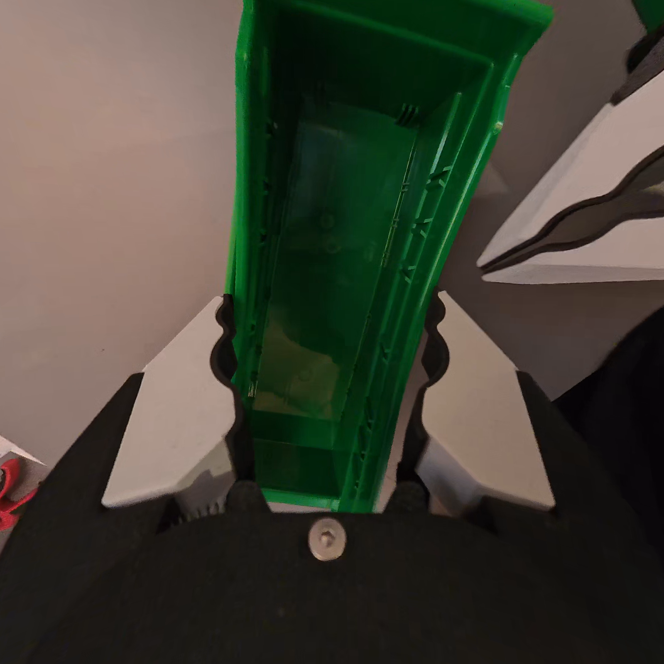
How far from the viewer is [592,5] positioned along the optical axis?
8.44 inches

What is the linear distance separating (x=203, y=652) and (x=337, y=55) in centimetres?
20.1

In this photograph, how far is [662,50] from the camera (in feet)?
0.277

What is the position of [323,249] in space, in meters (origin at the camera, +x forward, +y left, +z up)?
(0.219, 0.006, 0.059)

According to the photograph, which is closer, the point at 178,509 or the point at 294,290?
the point at 178,509

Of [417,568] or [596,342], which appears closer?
[417,568]

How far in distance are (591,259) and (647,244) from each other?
1.4 centimetres

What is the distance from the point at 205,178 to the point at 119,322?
14.4cm

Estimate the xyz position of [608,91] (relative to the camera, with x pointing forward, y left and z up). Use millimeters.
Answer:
(232, -210, 183)

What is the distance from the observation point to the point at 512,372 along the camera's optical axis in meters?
0.087

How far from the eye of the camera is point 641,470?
0.256m

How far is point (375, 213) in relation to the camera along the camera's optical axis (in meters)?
0.209

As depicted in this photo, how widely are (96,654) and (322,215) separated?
21.1cm

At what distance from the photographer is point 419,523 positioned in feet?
0.171

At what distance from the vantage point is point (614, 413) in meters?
0.281

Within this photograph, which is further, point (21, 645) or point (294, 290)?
point (294, 290)

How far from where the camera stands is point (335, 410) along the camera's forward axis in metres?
0.262

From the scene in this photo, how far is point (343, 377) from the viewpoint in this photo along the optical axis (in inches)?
9.91

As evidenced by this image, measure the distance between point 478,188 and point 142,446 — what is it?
28.1 centimetres

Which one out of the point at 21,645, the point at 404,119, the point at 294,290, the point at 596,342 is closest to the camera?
the point at 21,645

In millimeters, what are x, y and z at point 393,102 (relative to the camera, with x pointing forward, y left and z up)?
(174, -35, 131)

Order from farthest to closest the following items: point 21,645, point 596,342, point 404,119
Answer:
1. point 596,342
2. point 404,119
3. point 21,645

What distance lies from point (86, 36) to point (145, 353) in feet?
0.759
